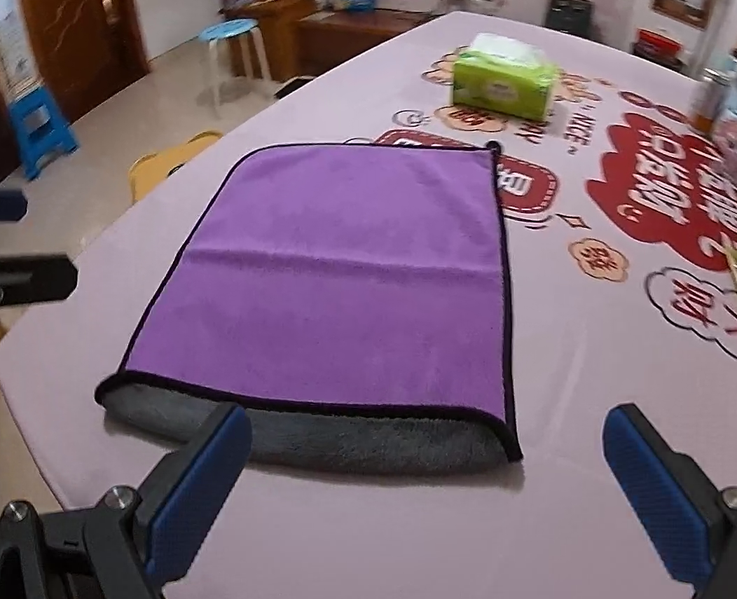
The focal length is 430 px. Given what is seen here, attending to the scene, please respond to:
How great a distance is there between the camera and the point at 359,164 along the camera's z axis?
439 mm

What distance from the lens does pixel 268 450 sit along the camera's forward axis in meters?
0.251

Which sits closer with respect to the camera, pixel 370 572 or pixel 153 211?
pixel 370 572

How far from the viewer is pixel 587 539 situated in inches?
8.11

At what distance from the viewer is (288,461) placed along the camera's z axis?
25.2 cm

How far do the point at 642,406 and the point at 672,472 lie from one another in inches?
9.04

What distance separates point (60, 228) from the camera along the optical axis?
163.7 centimetres

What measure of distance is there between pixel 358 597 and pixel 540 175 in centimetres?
42.5

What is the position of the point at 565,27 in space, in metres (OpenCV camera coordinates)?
(0.849, -1.232, 1.495)

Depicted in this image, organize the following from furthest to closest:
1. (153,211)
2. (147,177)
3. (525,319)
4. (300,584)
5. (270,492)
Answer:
(147,177) → (153,211) → (525,319) → (270,492) → (300,584)

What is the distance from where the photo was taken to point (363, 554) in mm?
218

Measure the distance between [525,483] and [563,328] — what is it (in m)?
0.126

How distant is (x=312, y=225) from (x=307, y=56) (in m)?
2.331

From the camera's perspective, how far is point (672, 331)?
29.1 centimetres

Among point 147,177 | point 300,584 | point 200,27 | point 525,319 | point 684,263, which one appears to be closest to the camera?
point 300,584

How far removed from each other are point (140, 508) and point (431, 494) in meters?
0.201

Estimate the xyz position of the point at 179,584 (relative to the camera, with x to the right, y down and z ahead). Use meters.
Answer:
(-0.124, 0.176, 0.204)

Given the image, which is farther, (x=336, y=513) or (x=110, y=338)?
(x=110, y=338)

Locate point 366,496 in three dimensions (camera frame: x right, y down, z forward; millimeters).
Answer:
(-4, 119, 240)

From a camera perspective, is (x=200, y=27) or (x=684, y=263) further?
(x=200, y=27)

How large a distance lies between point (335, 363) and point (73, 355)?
240 mm

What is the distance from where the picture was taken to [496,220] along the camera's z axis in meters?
0.374

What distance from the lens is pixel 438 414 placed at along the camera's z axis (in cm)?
24.0
